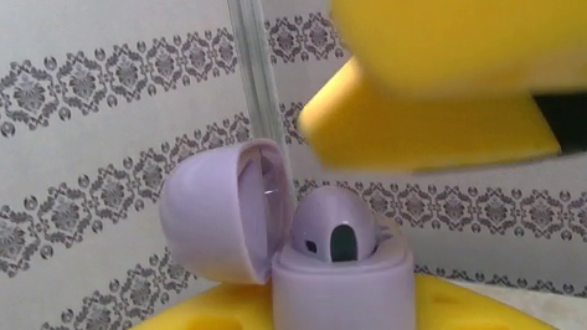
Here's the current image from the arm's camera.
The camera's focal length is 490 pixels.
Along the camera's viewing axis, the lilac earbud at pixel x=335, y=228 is 7 cm out.
